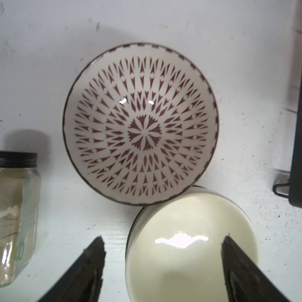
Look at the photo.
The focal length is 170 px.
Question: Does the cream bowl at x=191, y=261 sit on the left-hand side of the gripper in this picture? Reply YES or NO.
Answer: NO.

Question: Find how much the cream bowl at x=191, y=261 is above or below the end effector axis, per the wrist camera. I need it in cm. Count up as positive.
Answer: -9.8

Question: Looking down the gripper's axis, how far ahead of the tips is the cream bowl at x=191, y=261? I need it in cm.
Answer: 5.1

